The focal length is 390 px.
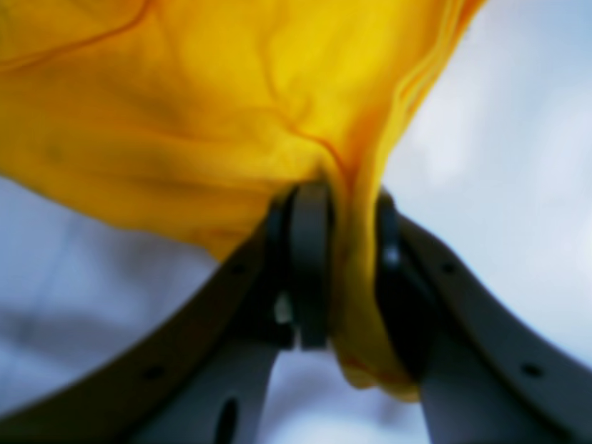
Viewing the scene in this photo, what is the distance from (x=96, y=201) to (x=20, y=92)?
44mm

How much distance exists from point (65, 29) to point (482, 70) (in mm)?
133

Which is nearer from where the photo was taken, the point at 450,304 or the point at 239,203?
the point at 450,304

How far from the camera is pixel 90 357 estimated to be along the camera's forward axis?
0.160 meters

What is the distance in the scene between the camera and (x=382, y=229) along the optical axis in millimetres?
90

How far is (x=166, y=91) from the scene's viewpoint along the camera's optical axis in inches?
5.10

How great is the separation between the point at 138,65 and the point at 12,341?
4.76 inches

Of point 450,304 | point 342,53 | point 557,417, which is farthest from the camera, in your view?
point 342,53

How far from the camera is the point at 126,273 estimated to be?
0.154 metres

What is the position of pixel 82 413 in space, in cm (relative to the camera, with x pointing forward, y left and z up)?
(5.3, 2.7, -2.5)

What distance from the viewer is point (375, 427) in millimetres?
132

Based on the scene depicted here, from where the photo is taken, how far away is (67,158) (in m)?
0.137

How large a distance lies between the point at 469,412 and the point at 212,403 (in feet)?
0.142

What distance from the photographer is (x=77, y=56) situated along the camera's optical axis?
0.447 ft

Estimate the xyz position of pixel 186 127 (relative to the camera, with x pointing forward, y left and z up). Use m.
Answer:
(0.129, 0.034, 0.030)

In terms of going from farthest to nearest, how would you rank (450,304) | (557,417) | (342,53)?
(342,53)
(450,304)
(557,417)

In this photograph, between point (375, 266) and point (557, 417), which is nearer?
point (557, 417)

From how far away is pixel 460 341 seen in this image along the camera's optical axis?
0.063 meters

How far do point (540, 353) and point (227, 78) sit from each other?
111 millimetres

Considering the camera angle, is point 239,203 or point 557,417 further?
point 239,203

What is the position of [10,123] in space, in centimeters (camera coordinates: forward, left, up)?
(13.9, 9.2, 3.2)

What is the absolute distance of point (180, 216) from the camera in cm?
13.0

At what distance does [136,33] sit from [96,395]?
113 mm
